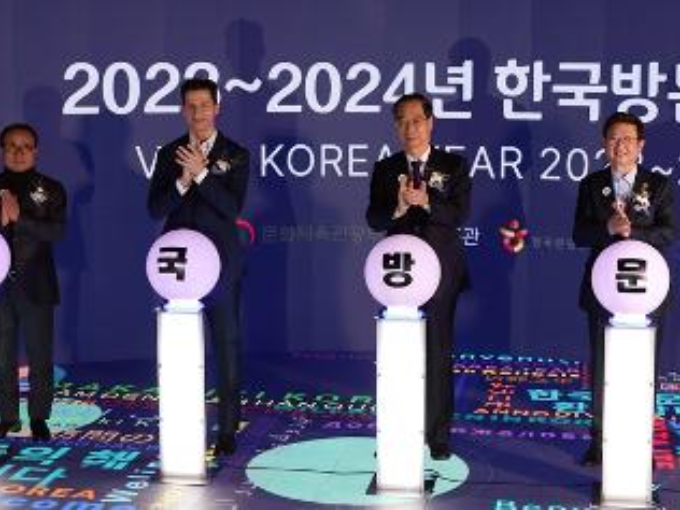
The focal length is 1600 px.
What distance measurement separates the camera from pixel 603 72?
26.5 ft

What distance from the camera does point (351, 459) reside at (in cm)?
632

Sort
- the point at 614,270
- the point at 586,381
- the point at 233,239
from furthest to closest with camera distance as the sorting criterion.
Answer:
the point at 586,381 → the point at 233,239 → the point at 614,270

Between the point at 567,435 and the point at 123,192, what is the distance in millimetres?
3000

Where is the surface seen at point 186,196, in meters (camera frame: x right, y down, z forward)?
(-0.61, -0.23, 6.32)

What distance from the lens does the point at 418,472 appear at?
570 centimetres

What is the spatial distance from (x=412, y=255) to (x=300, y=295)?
3343 mm

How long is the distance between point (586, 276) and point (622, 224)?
0.32 m

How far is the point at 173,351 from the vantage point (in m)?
5.76

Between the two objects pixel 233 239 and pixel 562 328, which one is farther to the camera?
pixel 562 328

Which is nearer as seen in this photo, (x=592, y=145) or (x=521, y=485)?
(x=521, y=485)

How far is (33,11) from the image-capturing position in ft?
27.2

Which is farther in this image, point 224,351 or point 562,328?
point 562,328

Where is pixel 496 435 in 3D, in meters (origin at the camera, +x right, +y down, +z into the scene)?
(0.66, 0.76, 6.72)

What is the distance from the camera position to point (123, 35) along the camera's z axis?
8.40 meters

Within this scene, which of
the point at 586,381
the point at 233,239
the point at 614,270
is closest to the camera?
the point at 614,270

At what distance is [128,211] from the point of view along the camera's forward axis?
337 inches

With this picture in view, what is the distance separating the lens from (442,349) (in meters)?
6.15

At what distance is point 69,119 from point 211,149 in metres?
2.33

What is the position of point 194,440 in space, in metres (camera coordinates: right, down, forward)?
(-0.53, 0.68, 5.87)

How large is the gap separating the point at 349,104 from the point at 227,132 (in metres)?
0.67

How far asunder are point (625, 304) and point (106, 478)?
6.76 feet

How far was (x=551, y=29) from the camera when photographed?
8.17 m
